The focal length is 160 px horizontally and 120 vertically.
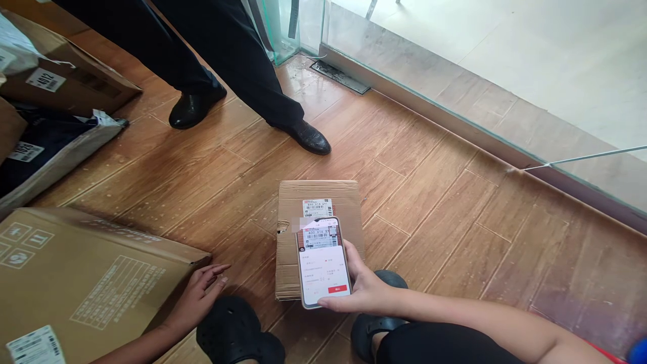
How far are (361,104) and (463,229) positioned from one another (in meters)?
0.72

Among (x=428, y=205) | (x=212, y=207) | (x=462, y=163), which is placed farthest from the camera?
(x=462, y=163)

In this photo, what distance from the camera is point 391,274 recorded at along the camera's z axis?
449mm

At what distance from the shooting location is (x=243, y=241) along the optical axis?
1.567ft

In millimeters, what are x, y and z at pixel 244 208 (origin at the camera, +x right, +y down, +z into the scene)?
(-245, 118, 508)

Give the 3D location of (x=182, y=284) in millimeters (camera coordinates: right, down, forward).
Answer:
(-319, 314, 363)

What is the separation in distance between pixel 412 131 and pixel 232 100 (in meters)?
0.71

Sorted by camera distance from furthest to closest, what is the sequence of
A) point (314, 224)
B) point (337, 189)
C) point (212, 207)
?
point (212, 207), point (337, 189), point (314, 224)

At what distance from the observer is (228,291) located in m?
0.45

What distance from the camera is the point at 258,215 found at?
0.50 metres

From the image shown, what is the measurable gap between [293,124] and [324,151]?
0.489 feet

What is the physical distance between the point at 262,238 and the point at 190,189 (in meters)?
0.31

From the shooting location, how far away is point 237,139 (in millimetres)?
559

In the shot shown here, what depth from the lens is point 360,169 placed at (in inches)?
22.20

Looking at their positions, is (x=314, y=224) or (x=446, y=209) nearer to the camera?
(x=314, y=224)

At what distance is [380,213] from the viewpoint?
0.53m

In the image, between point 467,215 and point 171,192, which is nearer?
point 171,192

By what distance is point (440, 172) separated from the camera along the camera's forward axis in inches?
23.25

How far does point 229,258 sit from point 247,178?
31.7cm

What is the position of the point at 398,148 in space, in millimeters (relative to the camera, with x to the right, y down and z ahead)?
(292, -164, 600)

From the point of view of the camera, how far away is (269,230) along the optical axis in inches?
19.33

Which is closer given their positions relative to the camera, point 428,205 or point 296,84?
point 428,205

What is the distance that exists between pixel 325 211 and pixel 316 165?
232mm
